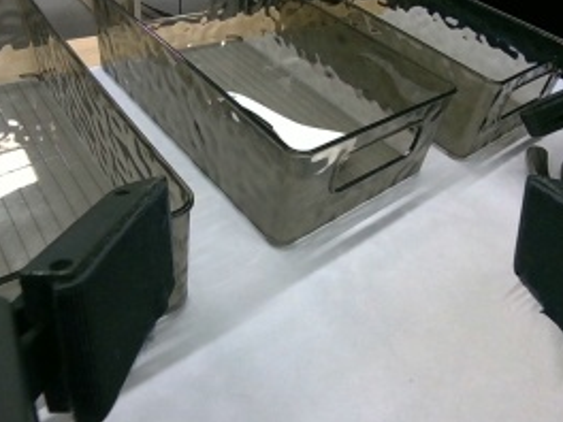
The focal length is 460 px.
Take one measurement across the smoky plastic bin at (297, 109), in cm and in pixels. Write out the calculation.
Actual size ≈ 27.4 cm
Edge pixels: (94, 7), (394, 182)
Size in pixels = √((394 − 94)² + (182 − 7)²) = 347 px
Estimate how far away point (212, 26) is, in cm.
46.8
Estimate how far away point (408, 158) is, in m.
0.333
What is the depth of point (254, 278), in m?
0.265
